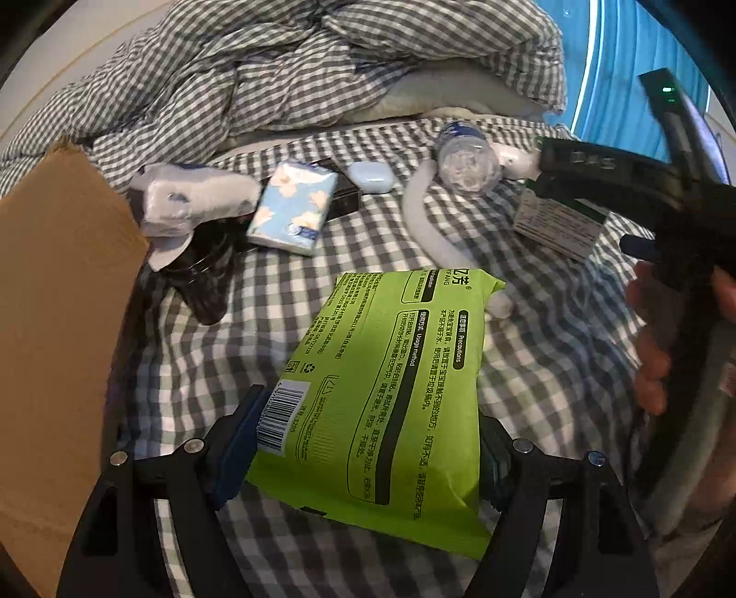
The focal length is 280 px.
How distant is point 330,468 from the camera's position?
7.8 cm

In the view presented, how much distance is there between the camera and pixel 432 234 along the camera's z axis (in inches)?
8.59

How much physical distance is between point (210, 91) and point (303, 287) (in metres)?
0.364

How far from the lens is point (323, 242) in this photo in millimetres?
222

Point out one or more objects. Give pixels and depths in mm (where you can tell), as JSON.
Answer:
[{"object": "checked bedsheet", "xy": [543, 350], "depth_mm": 154}, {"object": "cardboard box", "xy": [60, 322]}, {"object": "green wipes pack", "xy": [387, 382], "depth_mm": 94}]

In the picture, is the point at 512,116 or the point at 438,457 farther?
the point at 512,116

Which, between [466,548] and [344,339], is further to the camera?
[344,339]

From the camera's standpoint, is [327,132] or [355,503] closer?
[355,503]

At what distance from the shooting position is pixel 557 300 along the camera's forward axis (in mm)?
171

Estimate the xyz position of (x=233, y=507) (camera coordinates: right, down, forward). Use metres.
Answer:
(-0.064, 0.099, 0.111)

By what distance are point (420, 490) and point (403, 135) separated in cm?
40.5

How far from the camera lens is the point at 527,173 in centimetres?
26.6

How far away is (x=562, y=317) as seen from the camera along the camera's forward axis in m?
0.166

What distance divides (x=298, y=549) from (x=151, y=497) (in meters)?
0.079

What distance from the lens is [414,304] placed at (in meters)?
0.118

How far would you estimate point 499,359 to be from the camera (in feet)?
0.506

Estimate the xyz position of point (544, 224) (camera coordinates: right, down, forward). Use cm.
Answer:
(15.4, -7.5, 19.0)
